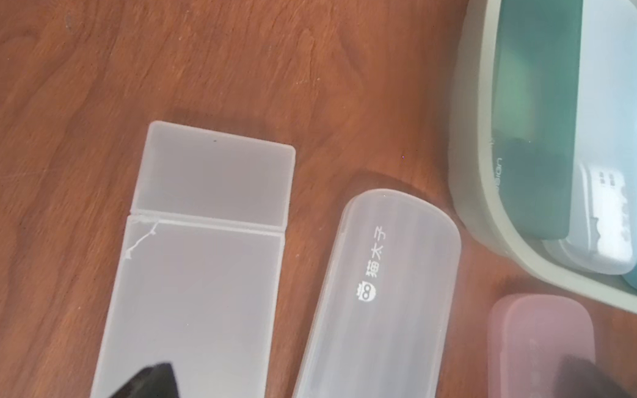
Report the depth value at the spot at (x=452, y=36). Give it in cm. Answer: About 27.9 centimeters
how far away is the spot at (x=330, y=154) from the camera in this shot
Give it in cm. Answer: About 24.9 centimeters
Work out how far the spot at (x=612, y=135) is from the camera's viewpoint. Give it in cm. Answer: About 28.3 centimeters
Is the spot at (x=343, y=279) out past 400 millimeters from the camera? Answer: Nope
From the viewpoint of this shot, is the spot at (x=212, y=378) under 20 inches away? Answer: Yep
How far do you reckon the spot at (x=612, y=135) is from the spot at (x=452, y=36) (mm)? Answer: About 142 millimeters
